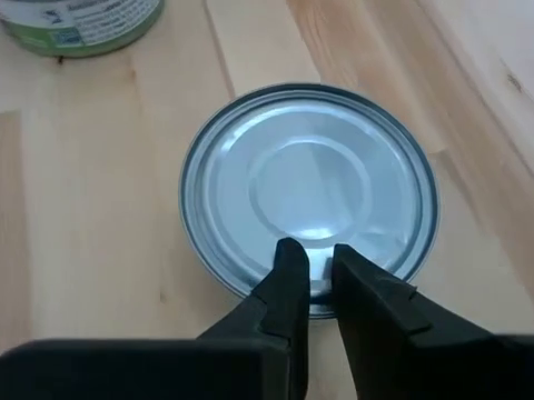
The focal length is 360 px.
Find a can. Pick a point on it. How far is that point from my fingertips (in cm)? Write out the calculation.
Where the fingertips would meet: at (324, 266), depth: about 10.9 cm
Can: at (60, 28), depth: about 14.1 cm
Forward = object depth - fingertip depth = 14.1 - 10.9 = 3.2 cm
Right of the fingertips: about -10.1 cm
Down from the fingertips: about -8.8 cm
Distance = sqrt(forward^2 + right^2 + down^2) = sqrt(3.2^2 + (-10.1)^2 + (-8.8)^2) = 13.8 cm
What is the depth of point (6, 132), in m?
0.126
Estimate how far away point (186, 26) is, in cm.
15.5
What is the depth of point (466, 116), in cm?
14.9
